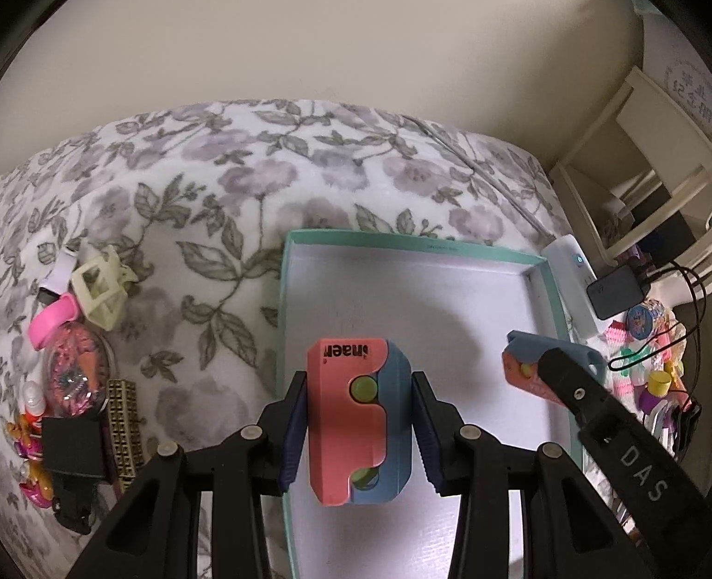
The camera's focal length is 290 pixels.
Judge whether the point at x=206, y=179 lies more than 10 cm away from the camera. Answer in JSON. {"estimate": true}
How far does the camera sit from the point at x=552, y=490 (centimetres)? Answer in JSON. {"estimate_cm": 4.3}
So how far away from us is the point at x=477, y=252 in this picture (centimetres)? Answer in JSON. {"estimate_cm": 21.1}
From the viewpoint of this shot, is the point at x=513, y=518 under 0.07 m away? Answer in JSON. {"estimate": false}
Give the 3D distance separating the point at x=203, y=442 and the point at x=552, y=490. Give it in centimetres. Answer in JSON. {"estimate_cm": 17.7}
